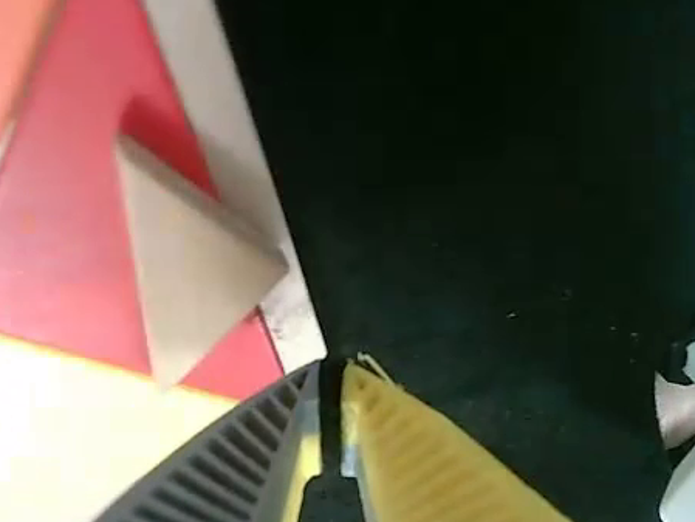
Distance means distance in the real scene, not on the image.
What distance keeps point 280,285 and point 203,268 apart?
0.052 ft

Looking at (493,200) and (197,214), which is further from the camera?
(493,200)

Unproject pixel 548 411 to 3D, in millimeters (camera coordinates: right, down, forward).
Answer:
(51, 38, 177)

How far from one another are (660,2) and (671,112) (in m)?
0.023

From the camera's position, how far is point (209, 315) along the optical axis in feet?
0.429

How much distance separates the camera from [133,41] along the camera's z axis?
104mm

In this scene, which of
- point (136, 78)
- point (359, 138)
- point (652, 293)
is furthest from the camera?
point (652, 293)

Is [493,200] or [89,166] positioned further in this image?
[493,200]

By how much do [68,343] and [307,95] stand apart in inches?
2.44

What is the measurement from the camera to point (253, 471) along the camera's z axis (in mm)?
98

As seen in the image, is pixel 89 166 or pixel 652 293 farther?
pixel 652 293

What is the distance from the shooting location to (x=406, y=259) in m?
0.143

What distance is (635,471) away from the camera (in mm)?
198

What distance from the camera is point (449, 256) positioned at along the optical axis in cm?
14.5

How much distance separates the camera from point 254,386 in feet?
0.471

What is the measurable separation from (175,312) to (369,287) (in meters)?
0.039

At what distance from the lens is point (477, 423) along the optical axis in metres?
0.173

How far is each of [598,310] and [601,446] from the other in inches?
1.85

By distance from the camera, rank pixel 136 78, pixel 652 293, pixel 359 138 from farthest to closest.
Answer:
1. pixel 652 293
2. pixel 359 138
3. pixel 136 78

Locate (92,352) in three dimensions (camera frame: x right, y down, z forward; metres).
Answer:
(-0.047, 0.017, 0.131)

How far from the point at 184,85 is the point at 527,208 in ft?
0.238

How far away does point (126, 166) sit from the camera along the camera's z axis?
0.112 metres

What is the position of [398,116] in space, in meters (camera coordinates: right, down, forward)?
(0.009, -0.026, 0.127)
